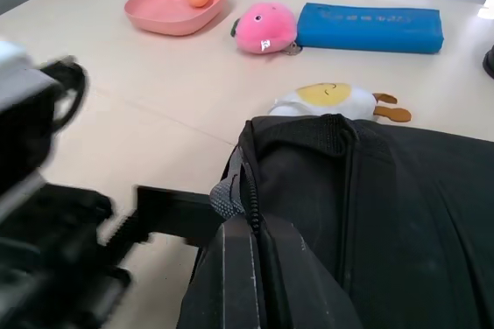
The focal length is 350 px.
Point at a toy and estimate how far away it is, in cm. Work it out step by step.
Position in the image: (266, 29)
Opposite edges: (233, 28), (295, 28)
Span in the image = 295 − 233 = 62 px
Real span ≈ 8.2 cm
Distance from the camera = focal length × real span ÷ span in the image = 350 × 8.2 ÷ 62 = 46.3 cm
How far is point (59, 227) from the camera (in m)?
0.126
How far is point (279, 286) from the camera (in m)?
0.064
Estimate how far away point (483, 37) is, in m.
0.459
